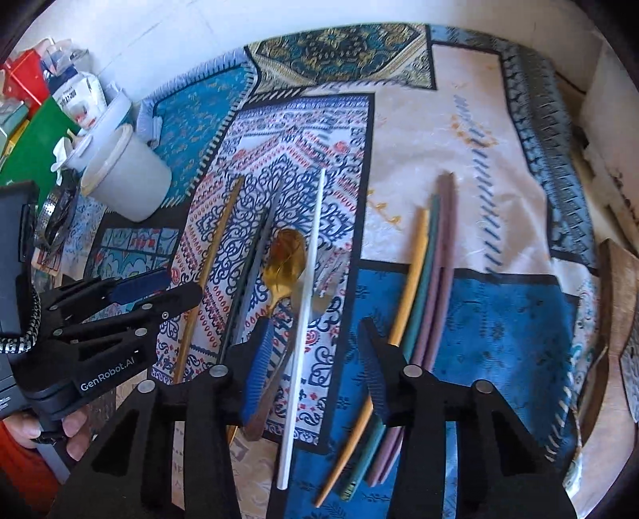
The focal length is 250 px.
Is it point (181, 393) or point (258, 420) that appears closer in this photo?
point (181, 393)

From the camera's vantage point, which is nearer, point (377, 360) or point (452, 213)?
point (377, 360)

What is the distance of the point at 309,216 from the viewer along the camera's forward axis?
184mm

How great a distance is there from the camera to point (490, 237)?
0.147 meters

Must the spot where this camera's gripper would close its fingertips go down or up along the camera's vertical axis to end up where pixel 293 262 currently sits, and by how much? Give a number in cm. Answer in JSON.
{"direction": "up", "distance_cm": 3.8}

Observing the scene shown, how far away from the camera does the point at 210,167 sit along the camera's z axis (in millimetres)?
240

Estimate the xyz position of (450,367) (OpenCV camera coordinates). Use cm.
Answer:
(8.8, 6.7, 13.0)

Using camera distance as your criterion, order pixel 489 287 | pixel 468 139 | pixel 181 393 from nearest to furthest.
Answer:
pixel 181 393 < pixel 489 287 < pixel 468 139

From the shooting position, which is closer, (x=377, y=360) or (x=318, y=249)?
(x=377, y=360)

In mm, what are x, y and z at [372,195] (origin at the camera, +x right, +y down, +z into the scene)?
(45, -52, 178)

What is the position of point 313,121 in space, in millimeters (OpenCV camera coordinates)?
(1, -145, 222)

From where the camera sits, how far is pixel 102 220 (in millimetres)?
289

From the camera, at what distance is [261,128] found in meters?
0.239

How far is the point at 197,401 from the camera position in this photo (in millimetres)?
61

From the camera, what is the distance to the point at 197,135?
0.901 feet

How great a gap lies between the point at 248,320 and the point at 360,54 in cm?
33.0

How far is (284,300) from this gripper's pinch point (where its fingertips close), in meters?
0.050

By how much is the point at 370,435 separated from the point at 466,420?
9.4 cm

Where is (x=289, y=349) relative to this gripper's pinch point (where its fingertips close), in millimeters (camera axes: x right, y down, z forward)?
(-17, 21, 31)

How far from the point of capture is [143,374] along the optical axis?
184mm

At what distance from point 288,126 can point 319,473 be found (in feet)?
1.022

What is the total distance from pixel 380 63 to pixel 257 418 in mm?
394

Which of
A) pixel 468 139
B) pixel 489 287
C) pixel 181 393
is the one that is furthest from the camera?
pixel 468 139

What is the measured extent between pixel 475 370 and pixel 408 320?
60mm

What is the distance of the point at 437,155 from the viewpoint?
17.7cm

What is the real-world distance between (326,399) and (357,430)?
0.030 m

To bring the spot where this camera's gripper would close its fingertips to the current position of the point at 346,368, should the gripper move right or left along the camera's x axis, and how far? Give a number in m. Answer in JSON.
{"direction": "right", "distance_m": 0.021}
